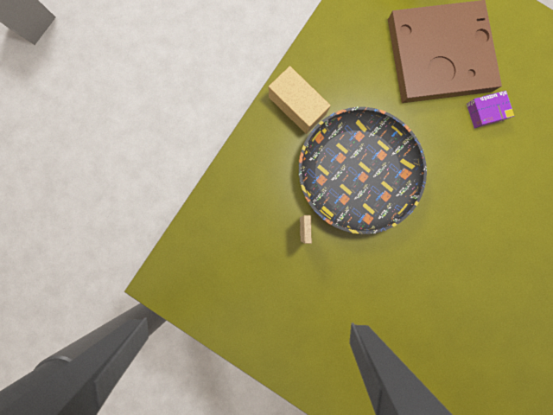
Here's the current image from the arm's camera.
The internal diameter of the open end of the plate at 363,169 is 0.213 m.
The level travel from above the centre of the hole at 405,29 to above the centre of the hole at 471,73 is 0.143 m.
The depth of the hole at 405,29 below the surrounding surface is 0.005 m.
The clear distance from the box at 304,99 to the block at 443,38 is 0.145 m.
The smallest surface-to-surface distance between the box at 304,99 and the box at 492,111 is 0.266 m.
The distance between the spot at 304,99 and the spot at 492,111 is 0.342 m.
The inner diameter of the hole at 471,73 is 0.015 m.
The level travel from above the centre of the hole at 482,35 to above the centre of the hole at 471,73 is 0.075 m.
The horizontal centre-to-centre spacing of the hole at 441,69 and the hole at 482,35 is 0.102 m.
